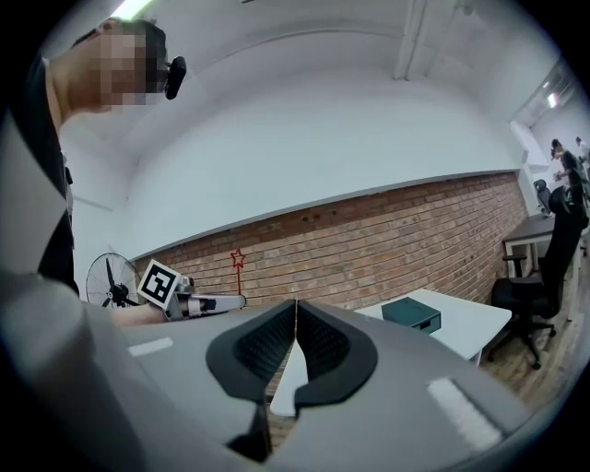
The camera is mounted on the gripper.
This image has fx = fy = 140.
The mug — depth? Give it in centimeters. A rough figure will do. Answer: This image doesn't seem to have a mug in it.
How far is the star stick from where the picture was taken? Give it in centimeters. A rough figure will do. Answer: 91 cm
